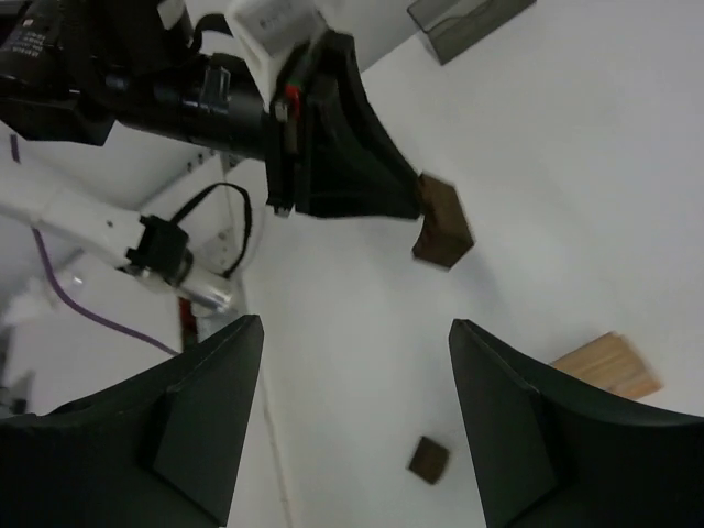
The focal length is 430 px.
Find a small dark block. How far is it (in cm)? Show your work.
Position in the image: (429, 462)
Endpoints: (421, 477), (438, 444)
Apparent span = √((438 − 421)² + (477 − 444)²) = 37 px
Real span ≈ 3.4 cm
Distance = focal length × real span / apparent span = 430 × 3.4 / 37 = 39.5 cm
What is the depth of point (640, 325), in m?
0.38
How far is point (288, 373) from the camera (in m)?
0.54
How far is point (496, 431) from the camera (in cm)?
10.0
